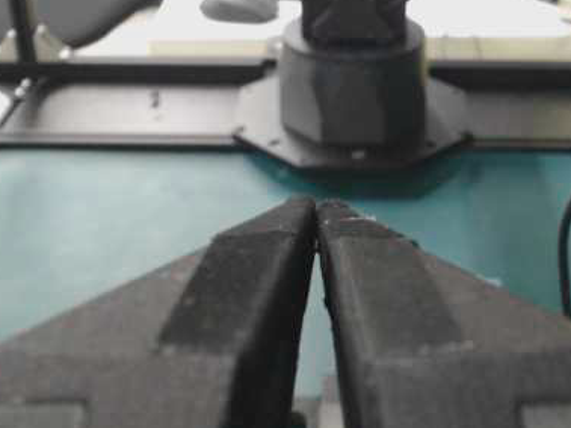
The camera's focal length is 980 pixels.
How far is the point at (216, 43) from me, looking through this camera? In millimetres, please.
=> 1185 millimetres.
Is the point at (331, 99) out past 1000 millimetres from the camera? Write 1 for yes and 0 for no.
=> 0
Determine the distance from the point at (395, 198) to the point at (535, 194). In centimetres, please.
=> 11.2 centimetres.
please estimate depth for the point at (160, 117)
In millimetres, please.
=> 875 millimetres.
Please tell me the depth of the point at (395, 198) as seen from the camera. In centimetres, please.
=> 75.8 centimetres.
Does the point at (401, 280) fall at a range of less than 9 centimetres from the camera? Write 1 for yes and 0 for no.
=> 0
